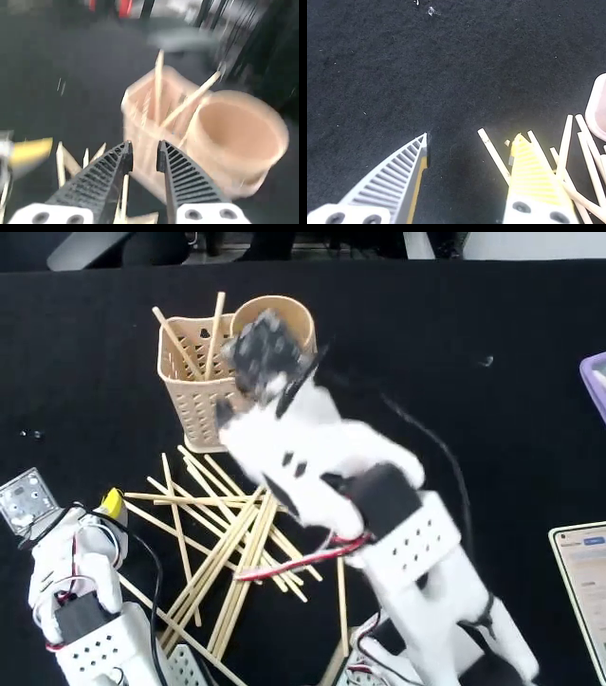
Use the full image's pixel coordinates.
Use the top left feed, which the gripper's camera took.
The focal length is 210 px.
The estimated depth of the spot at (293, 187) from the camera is 32.3 centimetres.
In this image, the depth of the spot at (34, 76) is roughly 37.3 centimetres.
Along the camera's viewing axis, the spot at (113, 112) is 35.4 centimetres out.
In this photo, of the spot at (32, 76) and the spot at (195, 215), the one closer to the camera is the spot at (195, 215).
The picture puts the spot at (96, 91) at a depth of 37.0 centimetres.
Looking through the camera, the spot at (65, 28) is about 44.7 centimetres away.
